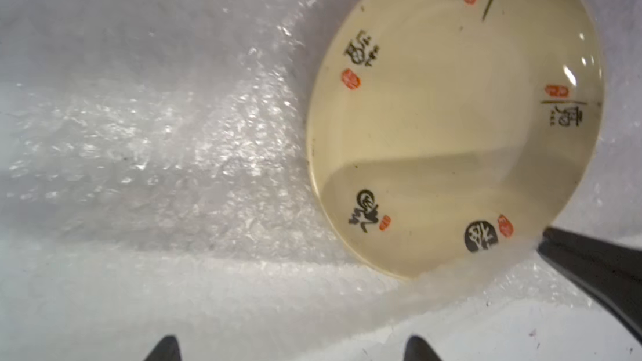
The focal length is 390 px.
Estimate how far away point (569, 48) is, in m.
0.20
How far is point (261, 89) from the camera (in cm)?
18.0
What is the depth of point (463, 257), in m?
0.22
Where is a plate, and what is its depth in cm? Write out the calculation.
Position in the image: (454, 108)
Edges: (306, 154), (601, 51)
Apparent span = sqrt((601 - 306)**2 + (154 - 51)**2) = 312 px
Physical span ~ 16.1 cm
Depth = focal length * physical span / apparent span = 390 * 16.1 / 312 = 20.1 cm
